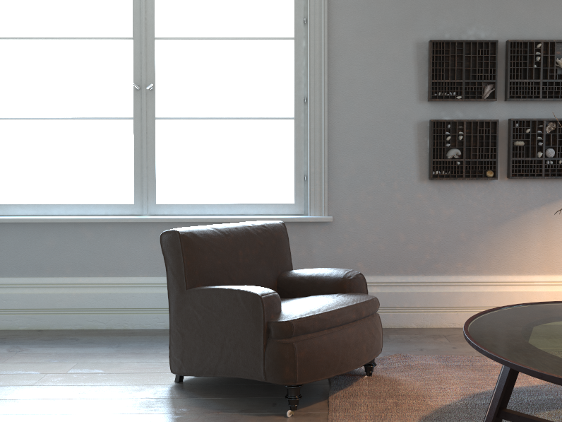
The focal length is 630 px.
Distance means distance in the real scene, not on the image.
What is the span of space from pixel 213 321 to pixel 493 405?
51.1 inches

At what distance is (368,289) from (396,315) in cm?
26

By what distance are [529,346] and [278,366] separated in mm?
1094

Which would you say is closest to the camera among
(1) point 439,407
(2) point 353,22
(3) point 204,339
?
(1) point 439,407

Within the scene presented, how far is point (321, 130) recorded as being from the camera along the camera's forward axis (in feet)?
14.1

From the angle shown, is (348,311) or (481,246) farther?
(481,246)

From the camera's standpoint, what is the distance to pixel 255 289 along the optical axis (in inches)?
113

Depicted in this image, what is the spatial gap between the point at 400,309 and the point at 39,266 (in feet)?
8.29

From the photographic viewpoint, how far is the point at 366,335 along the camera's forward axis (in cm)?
304

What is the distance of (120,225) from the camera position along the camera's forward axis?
4.42m

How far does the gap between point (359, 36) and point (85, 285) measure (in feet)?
8.42

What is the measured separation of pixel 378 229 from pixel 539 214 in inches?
44.5

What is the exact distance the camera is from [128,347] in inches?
156

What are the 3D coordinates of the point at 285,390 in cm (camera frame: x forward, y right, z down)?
(315, 2, 89)

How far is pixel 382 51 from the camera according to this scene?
428 cm

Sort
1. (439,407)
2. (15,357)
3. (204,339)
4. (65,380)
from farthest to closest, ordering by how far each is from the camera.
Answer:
(15,357) > (65,380) > (204,339) > (439,407)

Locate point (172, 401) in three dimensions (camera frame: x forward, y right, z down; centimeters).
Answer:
(303, -51, 90)

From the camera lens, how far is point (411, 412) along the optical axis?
2801mm

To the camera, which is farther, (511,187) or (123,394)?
(511,187)

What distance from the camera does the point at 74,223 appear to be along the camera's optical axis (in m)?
4.43

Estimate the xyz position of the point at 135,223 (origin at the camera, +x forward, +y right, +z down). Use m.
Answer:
(4.41, -1.01, 0.09)

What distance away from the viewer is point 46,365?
363 centimetres

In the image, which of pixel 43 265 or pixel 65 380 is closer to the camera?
pixel 65 380
